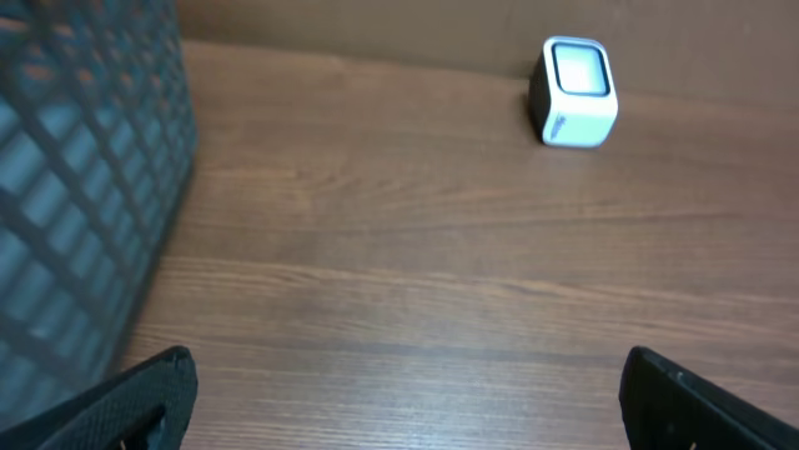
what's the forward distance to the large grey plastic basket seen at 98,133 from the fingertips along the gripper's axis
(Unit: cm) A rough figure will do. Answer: Something like 15 cm.
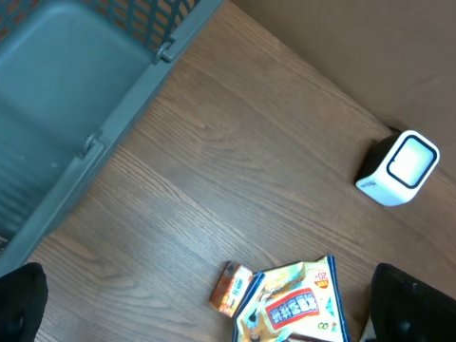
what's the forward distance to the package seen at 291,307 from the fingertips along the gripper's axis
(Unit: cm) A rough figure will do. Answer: Something like 27 cm.
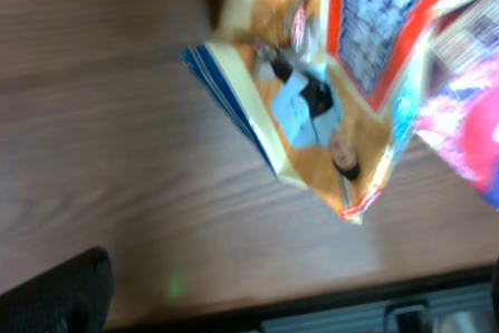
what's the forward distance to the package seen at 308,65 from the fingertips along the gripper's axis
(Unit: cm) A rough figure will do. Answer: Something like 11 cm.
